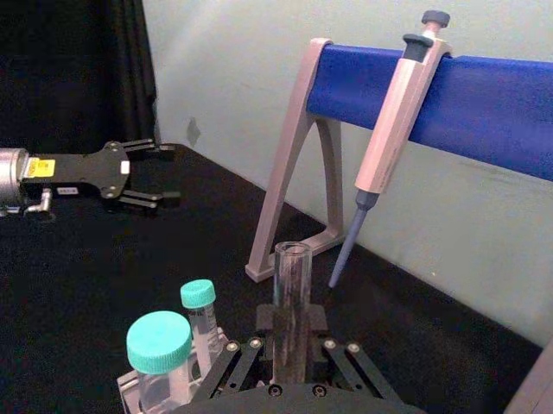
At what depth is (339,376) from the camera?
124 millimetres

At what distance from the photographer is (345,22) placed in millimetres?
432

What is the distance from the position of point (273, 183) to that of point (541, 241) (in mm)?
276

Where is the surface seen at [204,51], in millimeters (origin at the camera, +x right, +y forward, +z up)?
(-143, 690, 319)

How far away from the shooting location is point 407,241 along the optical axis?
44.6cm

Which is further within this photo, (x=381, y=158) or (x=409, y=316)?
(x=409, y=316)

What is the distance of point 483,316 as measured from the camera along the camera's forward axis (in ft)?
1.263

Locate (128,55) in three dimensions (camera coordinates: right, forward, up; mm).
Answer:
(-367, 847, 382)

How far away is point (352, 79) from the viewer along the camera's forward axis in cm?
31.3

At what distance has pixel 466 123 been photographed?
242 millimetres

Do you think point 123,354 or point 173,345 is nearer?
point 173,345

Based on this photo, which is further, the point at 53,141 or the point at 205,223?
the point at 53,141

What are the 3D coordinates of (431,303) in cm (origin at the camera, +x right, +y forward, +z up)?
(18.5, 40.0, -11.4)

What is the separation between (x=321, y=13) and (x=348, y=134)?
166 mm

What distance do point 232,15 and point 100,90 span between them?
456 mm

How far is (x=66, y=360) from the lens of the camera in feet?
0.995

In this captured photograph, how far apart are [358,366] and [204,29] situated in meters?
0.701

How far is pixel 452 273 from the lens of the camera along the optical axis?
0.410m

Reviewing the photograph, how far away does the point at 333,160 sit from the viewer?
1.394 feet

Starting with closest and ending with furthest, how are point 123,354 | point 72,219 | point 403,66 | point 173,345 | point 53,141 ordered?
point 173,345, point 403,66, point 123,354, point 72,219, point 53,141

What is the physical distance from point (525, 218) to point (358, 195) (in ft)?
0.625

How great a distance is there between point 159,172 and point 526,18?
0.624 meters

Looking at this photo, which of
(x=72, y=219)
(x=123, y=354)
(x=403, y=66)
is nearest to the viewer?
(x=403, y=66)
